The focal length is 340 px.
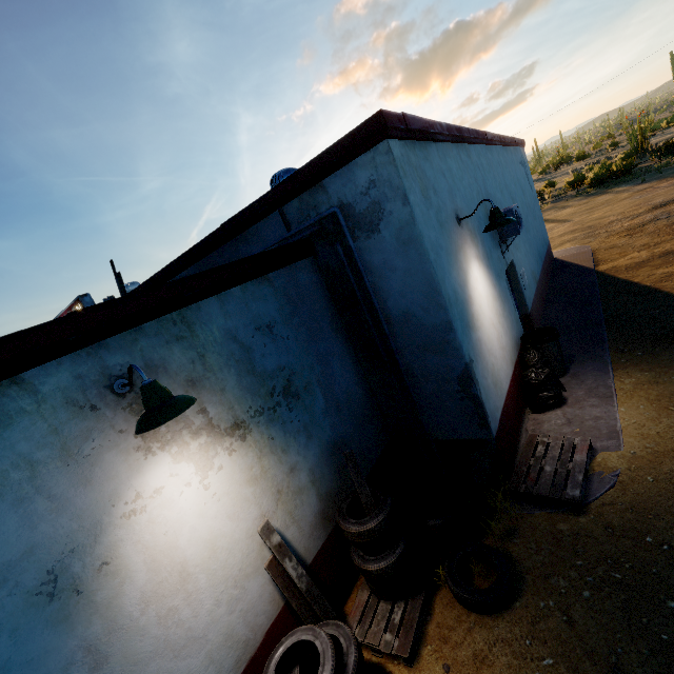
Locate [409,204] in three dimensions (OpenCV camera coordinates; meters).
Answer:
(0.83, -1.53, 3.89)

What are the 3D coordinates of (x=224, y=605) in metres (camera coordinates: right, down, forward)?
(-1.02, 2.44, 3.06)

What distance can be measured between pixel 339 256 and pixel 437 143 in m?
2.38

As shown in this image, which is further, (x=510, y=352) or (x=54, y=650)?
(x=510, y=352)

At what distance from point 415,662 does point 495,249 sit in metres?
6.46

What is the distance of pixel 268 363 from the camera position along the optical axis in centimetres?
393

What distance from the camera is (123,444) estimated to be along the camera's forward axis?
8.85 feet

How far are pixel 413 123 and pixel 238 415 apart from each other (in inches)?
160

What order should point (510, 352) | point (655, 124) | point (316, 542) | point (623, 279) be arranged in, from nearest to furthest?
point (316, 542) < point (510, 352) < point (623, 279) < point (655, 124)

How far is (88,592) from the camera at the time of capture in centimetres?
238

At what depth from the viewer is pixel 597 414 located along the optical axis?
5.31 metres

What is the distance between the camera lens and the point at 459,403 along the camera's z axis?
4645 millimetres

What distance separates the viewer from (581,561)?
11.5 ft

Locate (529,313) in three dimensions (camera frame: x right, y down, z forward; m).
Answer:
(4.65, -0.57, 8.15)

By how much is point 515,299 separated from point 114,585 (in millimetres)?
8556

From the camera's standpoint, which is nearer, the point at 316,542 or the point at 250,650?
the point at 250,650

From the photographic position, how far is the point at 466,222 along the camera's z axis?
548cm

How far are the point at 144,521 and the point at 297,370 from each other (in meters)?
2.15

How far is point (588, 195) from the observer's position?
2819 cm

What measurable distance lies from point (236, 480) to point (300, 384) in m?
1.33

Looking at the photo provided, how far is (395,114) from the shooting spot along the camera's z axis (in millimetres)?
3832

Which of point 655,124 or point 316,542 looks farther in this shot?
point 655,124

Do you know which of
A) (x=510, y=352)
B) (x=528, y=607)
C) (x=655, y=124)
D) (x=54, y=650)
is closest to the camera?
(x=54, y=650)
